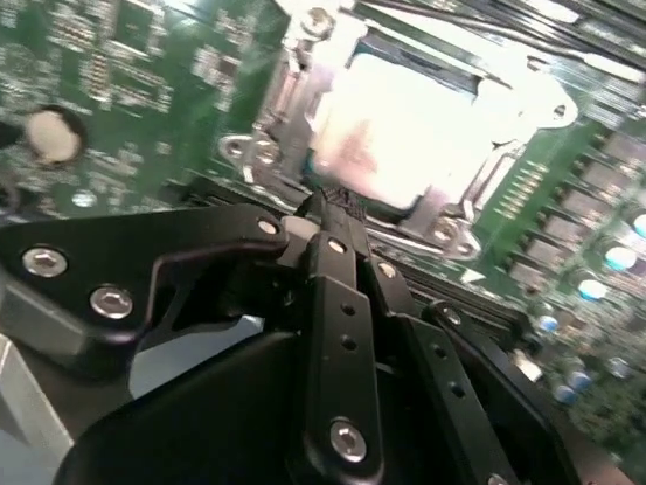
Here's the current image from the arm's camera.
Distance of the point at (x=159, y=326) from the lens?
9.1 centimetres.
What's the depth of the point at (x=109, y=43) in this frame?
15.6 centimetres.
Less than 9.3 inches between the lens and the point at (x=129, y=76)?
Yep.
